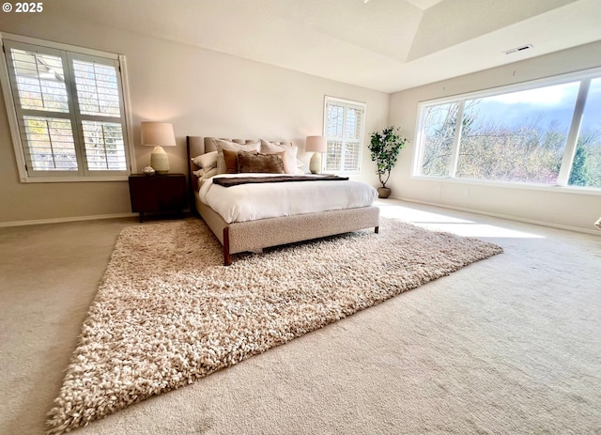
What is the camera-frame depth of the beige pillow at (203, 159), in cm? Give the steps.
Edge pixels: (191, 161), (217, 154)
Actual size parallel to the image plane ≈ 37.9 cm
Size in the image = √((217 - 191)² + (161 - 154)²) = 27 px
Focal length ≈ 240 px
Depth = focal length × actual size / size in the image = 240 × 37.9 / 27 = 336.9 cm
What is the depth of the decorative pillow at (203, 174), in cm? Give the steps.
Edge pixels: (193, 174), (217, 171)
Actual size parallel to the image plane ≈ 33.3 cm
Size in the image = √((217 - 193)² + (174 - 171)²) = 24 px
Depth = focal length × actual size / size in the image = 240 × 33.3 / 24 = 333.0 cm
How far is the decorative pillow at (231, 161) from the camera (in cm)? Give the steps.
Edge pixels: (230, 150), (230, 173)
Actual size parallel to the image plane ≈ 31.3 cm
Size in the image = 173 - 150 = 23 px
Depth = focal length × actual size / size in the image = 240 × 31.3 / 23 = 326.6 cm
